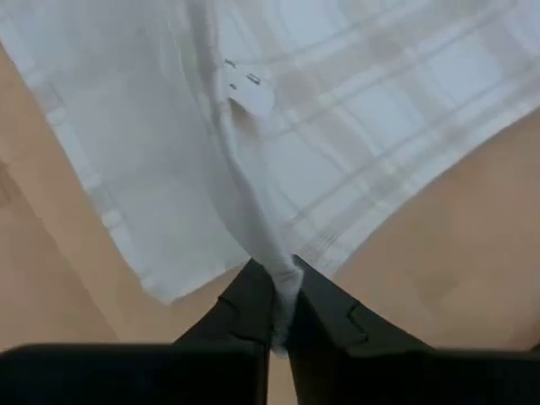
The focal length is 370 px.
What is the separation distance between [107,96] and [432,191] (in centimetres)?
23.0

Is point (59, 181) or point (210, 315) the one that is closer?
point (210, 315)

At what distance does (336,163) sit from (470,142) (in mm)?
95

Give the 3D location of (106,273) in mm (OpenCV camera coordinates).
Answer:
(-112, 49, 242)

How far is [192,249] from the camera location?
24.3 cm

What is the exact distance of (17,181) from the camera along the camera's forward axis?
23.3 cm

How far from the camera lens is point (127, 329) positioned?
24.5 centimetres

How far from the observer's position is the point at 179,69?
0.763 ft

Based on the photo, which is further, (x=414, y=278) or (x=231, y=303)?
(x=414, y=278)

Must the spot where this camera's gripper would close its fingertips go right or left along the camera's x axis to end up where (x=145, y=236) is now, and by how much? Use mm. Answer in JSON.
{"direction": "left", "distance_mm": 86}

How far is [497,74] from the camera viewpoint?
258 mm

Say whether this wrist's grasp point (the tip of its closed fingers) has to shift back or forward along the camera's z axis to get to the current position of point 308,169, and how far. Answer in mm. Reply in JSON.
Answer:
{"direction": "forward", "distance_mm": 133}

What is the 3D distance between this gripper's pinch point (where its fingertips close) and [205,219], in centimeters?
14.1

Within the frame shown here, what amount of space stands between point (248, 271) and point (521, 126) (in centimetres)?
25.9

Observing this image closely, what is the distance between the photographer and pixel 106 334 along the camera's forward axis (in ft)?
0.798

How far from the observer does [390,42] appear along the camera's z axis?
24.9 centimetres

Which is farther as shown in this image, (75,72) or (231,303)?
(75,72)

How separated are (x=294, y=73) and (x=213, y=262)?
0.136m

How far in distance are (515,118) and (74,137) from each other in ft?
0.983

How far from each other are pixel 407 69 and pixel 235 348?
0.257 metres

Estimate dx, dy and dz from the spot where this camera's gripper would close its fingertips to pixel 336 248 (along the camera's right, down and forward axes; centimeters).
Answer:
(4.2, 1.2, 14.0)

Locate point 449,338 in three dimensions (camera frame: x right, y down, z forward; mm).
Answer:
(126, 96, 266)

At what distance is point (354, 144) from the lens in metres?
0.246

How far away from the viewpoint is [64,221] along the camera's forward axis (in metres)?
0.238

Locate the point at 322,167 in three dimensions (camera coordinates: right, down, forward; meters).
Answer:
(0.034, -0.023, 0.244)
